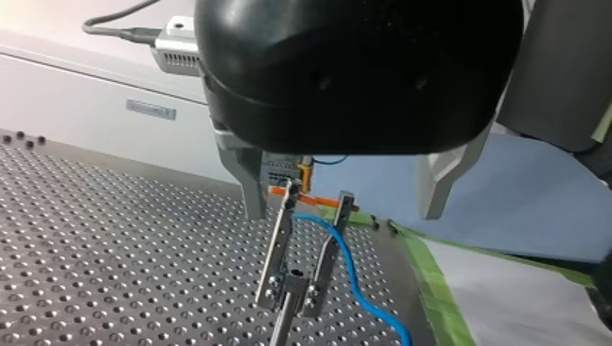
Is the spot at pixel (488, 183) more in the foreground than the spot at pixel (119, 97)? (yes/no)
Yes
Is the spot at pixel (237, 329) more in the foreground than the spot at pixel (175, 166)? (yes/no)
Yes
Is the spot at pixel (150, 118) more in the foreground than the spot at pixel (488, 205)? (yes/no)
No
Would the spot at pixel (31, 81) be more than 90 in from the camera in this shot? (yes/no)
No
Distance of the spot at pixel (119, 97) relative to the spot at pixel (150, 118)?
Estimated: 3.5 in.
How far are the spot at pixel (31, 81) and the spot at pixel (237, 329) from each other?
About 39.0 in.
Distance from the spot at pixel (488, 205) to the spot at pixel (488, 183)?
Somewhere around 3.0 in.
